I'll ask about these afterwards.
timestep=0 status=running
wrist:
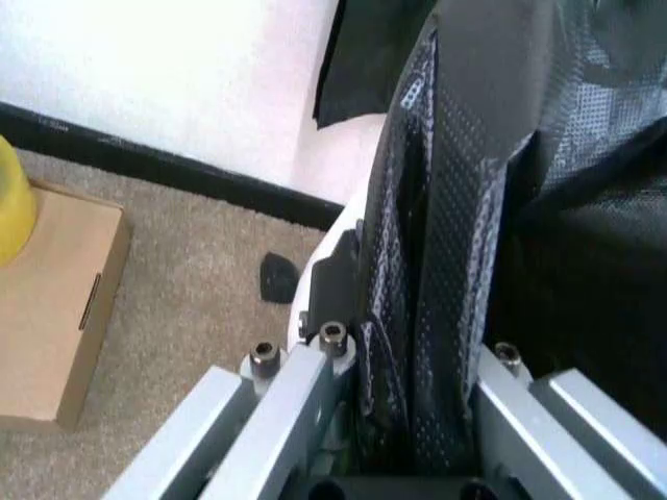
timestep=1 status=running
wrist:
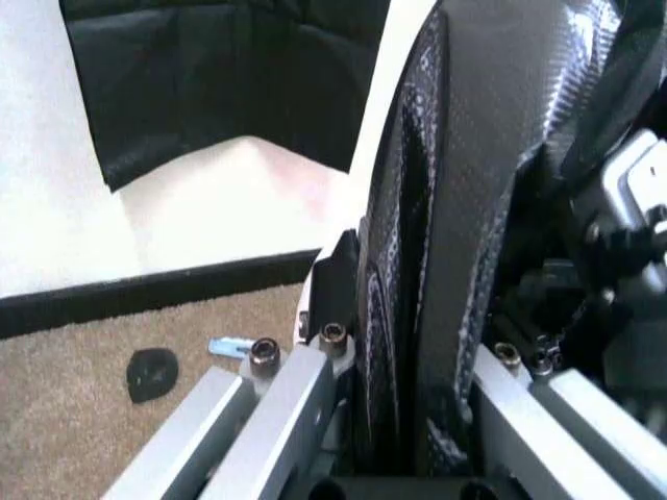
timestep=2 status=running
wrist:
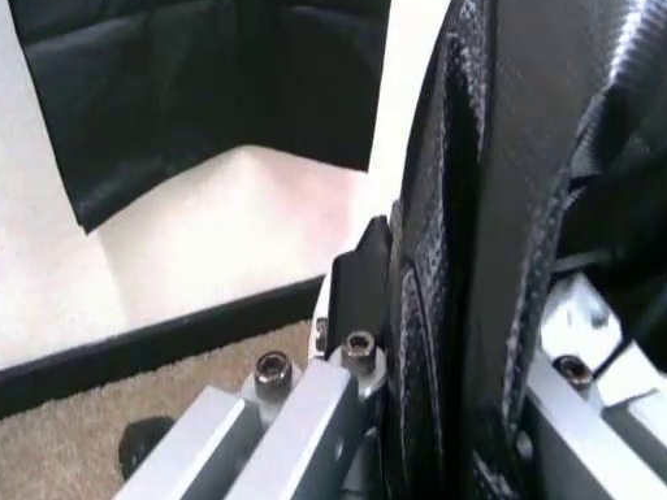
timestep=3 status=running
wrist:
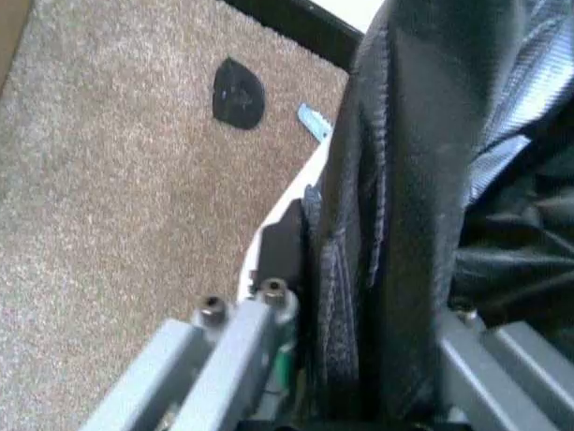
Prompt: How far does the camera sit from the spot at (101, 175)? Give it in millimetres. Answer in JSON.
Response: {"value_mm": 286}

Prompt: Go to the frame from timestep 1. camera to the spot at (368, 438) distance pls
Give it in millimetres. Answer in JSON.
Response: {"value_mm": 85}

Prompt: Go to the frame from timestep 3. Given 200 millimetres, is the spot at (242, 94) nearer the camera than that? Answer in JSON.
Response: {"value": false}

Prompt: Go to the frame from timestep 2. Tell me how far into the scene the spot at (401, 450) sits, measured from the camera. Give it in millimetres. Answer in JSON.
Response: {"value_mm": 85}

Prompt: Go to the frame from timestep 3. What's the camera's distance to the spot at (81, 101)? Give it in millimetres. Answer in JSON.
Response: {"value_mm": 289}

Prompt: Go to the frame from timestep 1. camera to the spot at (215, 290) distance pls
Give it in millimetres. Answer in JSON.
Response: {"value_mm": 532}

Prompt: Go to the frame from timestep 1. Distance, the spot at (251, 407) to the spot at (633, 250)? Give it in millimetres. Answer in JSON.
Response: {"value_mm": 141}

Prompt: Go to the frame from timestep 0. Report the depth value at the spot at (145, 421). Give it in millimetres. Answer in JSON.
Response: {"value_mm": 372}

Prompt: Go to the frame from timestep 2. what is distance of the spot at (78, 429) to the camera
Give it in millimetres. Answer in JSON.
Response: {"value_mm": 474}

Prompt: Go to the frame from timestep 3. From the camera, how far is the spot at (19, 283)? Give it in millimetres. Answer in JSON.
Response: {"value_mm": 249}

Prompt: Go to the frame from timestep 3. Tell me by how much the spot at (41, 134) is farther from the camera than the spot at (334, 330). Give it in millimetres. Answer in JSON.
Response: {"value_mm": 187}

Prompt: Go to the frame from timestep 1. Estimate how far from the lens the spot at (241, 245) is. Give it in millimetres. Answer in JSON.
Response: {"value_mm": 516}

